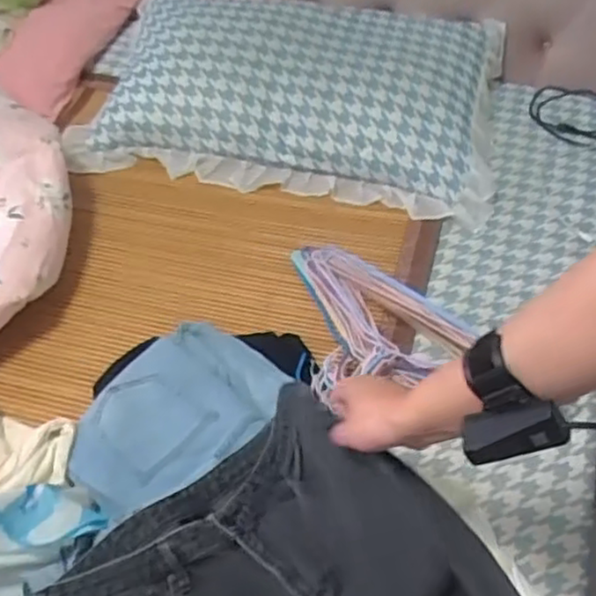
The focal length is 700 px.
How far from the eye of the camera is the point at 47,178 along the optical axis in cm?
108.4

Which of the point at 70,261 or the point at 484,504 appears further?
the point at 70,261

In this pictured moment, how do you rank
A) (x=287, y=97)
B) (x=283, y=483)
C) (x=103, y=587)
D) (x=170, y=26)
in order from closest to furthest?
(x=103, y=587) → (x=283, y=483) → (x=287, y=97) → (x=170, y=26)

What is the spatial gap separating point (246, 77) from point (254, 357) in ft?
1.865

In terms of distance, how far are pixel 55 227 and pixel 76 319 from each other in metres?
0.143

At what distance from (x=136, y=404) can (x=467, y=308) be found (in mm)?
507

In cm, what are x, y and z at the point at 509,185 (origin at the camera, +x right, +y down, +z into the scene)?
(37.1, -19.8, 122.8)

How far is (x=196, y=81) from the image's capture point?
1275 mm

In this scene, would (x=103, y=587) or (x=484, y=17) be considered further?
(x=484, y=17)

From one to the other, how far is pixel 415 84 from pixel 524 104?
28.0 cm

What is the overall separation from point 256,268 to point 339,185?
22.9cm

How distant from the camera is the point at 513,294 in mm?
1073

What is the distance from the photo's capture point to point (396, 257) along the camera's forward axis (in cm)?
115.3

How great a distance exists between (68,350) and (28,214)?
210 millimetres

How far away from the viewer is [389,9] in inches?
54.56

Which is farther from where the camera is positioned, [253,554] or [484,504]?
[484,504]

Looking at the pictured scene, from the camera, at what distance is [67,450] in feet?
2.853

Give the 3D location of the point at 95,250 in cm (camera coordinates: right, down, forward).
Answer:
(-33.5, -7.9, 116.3)

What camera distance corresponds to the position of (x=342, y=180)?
1238mm

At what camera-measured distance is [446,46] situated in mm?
1323

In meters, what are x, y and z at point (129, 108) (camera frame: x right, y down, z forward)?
(-0.307, -0.345, 1.287)

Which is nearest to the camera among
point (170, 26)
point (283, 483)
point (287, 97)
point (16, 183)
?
point (283, 483)

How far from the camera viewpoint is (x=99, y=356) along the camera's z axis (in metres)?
1.024
